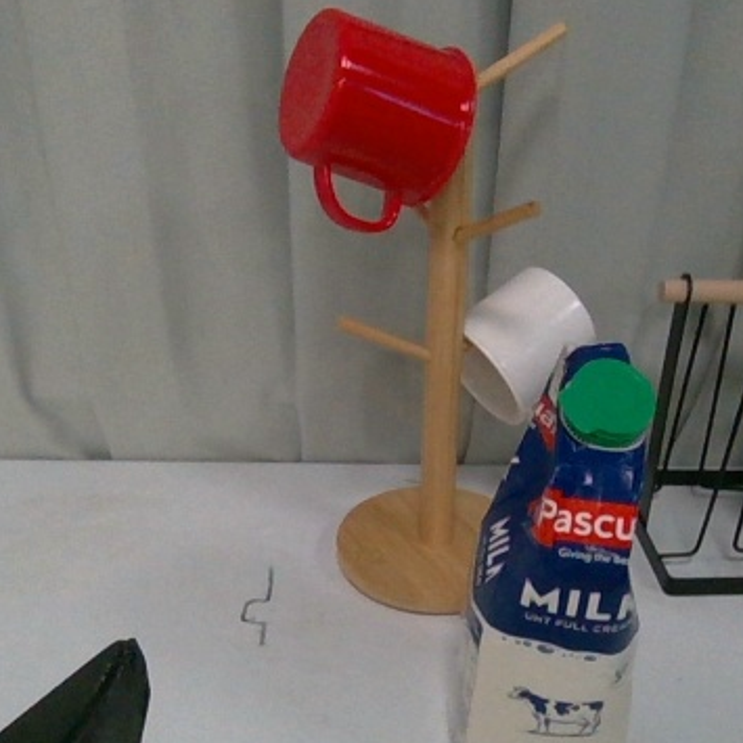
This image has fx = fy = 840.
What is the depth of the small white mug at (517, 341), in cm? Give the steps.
Actual size ≈ 8.4 cm
Edge pixels: (472, 395), (565, 284)
Apparent size = √((565 − 472)² + (395 − 284)²) = 145 px
Depth = focal length × actual size ÷ apparent size = 840 × 8.4 ÷ 145 = 48.7 cm
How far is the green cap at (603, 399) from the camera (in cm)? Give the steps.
Actual size ≈ 3.1 cm
Edge pixels: (577, 373), (640, 436)
Apparent size = √((640 − 577)² + (436 − 373)²) = 89 px
Depth = focal length × actual size ÷ apparent size = 840 × 3.1 ÷ 89 = 29.3 cm
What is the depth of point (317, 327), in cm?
54.9
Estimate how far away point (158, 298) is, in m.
0.54
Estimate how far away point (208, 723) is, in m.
0.42
